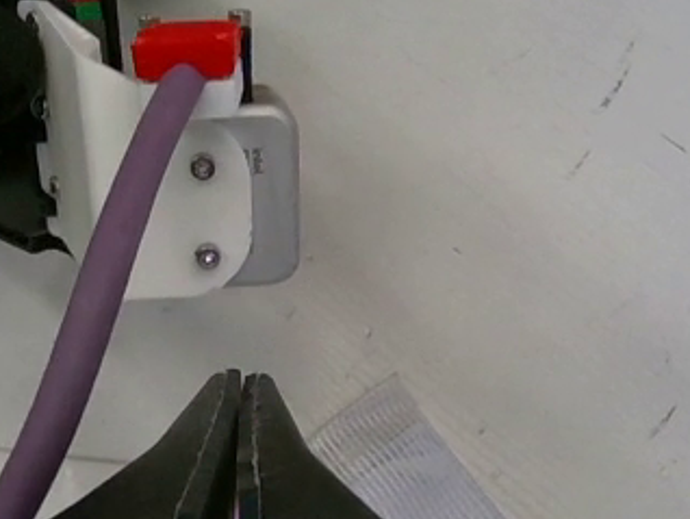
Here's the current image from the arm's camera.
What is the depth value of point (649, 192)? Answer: Approx. 34.2 centimeters
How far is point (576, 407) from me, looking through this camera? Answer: Approx. 31.3 centimeters
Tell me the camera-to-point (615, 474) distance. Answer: Approx. 30.6 centimeters
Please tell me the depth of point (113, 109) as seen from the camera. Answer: Approx. 16.9 centimeters
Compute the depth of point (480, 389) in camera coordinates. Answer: Approx. 31.4 centimeters
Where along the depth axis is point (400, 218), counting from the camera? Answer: Approx. 33.5 centimeters
